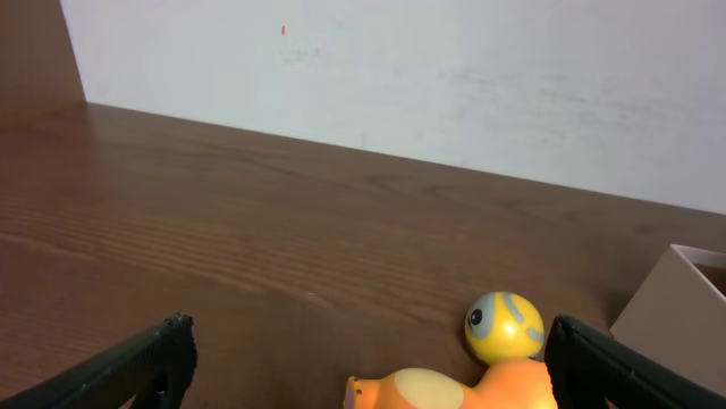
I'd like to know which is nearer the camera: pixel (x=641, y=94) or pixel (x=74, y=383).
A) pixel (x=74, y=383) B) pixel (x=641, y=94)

A)

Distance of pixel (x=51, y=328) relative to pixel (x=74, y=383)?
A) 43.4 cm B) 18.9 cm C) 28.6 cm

C)

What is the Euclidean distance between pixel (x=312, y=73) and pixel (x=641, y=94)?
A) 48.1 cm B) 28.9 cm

A)

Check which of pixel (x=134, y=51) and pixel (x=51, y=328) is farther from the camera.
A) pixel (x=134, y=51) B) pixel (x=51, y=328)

A)

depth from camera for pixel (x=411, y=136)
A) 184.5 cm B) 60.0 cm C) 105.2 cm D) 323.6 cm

B)

